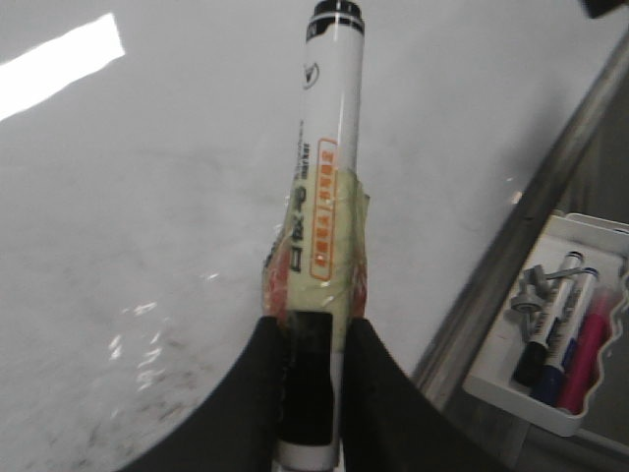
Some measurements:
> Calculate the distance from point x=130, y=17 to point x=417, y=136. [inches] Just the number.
5
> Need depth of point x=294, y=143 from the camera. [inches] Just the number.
8
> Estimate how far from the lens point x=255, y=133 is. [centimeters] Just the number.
19
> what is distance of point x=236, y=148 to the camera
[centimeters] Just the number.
19
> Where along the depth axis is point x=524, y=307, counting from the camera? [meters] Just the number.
0.41
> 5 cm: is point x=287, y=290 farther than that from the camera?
Yes
